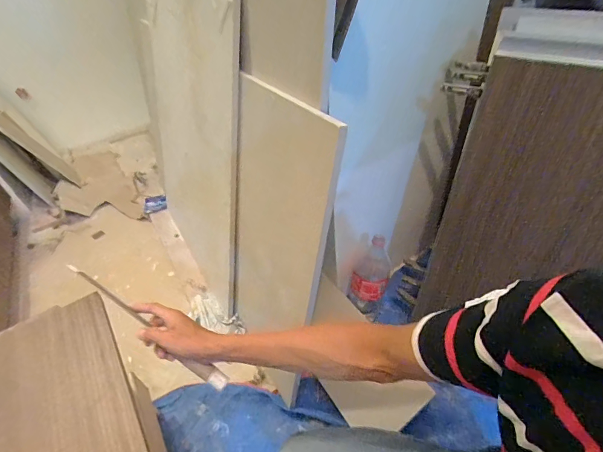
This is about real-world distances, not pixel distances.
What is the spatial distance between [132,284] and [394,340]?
1087 mm

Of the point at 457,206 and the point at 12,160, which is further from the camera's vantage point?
the point at 12,160

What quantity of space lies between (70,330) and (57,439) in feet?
0.54

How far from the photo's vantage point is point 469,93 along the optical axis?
67.8 cm

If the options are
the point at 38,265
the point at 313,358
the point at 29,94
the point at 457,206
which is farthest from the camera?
the point at 29,94

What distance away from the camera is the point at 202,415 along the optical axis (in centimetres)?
85.6

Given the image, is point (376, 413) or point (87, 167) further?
point (87, 167)

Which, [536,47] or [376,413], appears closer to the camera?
[536,47]

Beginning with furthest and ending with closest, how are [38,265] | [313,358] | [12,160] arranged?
[12,160], [38,265], [313,358]

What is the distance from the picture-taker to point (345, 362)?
0.45m

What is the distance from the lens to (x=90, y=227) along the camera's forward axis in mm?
1525

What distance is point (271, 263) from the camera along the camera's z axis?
2.480ft

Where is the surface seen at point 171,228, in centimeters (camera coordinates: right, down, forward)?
(-54.4, 1.1, 142.3)

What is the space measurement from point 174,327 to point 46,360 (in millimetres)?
190

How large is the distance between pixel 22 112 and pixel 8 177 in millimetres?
599

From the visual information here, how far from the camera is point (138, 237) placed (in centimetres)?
142.2

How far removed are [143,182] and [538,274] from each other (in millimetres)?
1730

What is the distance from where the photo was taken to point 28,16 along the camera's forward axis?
1.61m

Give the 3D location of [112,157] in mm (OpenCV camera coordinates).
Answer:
(-1188, -432, 2145)

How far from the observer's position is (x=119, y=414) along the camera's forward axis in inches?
16.91

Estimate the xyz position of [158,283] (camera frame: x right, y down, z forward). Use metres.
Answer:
(-0.513, 0.205, 1.223)

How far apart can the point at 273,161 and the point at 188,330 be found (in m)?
0.33

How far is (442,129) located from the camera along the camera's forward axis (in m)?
0.86
